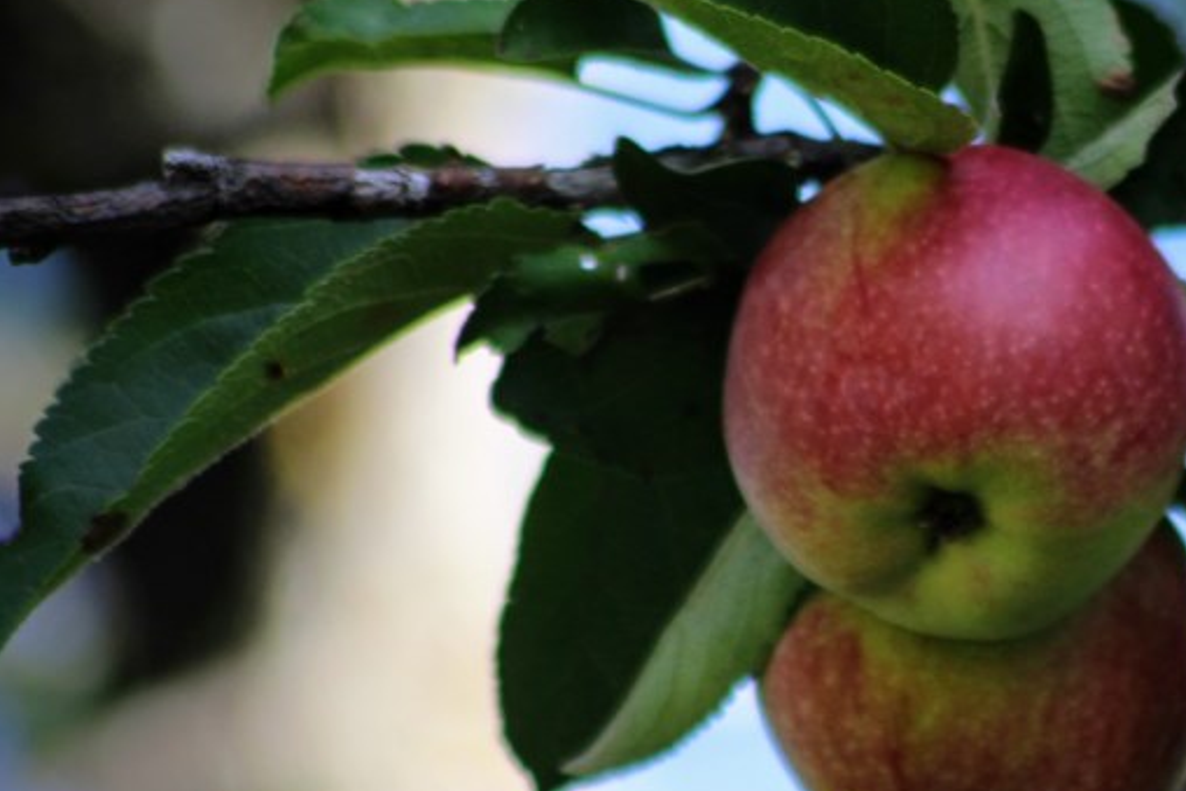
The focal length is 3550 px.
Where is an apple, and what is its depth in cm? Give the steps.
Location: (960, 388)
Endpoints: (942, 635), (984, 145)
Apparent size = sqrt((984 - 942)^2 + (635 - 145)^2) = 492 px
Physical size ≈ 6.6 cm
Distance from the camera = focal length * physical size / apparent size = 3550 * 6.6 / 492 = 47.6 cm
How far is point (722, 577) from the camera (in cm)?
52.7
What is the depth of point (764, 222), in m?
0.50
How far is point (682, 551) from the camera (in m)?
0.53
